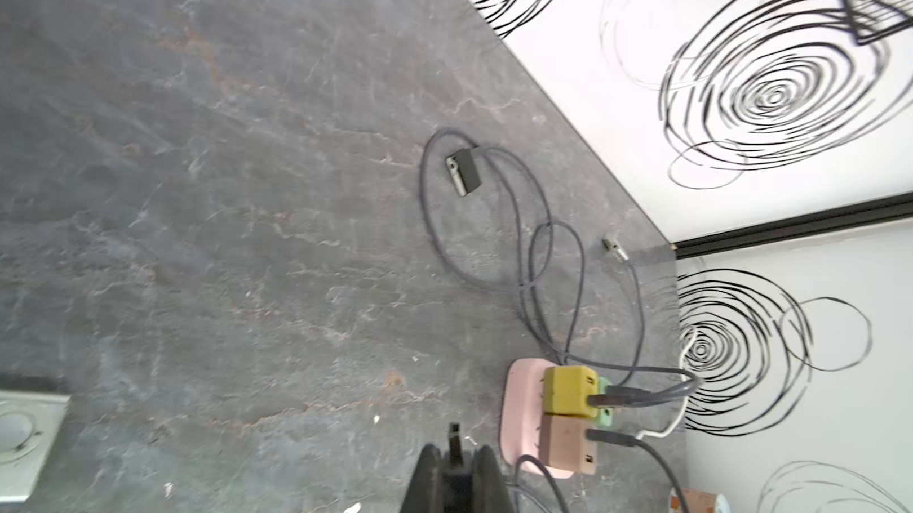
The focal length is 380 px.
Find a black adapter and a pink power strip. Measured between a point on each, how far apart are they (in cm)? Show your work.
Black adapter: pixel (461, 172), depth ≈ 38.1 cm
Pink power strip: pixel (518, 401), depth ≈ 36.2 cm
Offset in the image plane ≈ 21.5 cm
Depth offset = 38.1 - 36.2 = 1.9 cm
Straight-line distance = √(offset in the image plane² + depth offset²) = √(21.5² + 1.9²) = 21.6 cm
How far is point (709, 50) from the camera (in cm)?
51.8
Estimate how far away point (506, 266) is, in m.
0.42
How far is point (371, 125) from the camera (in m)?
0.33
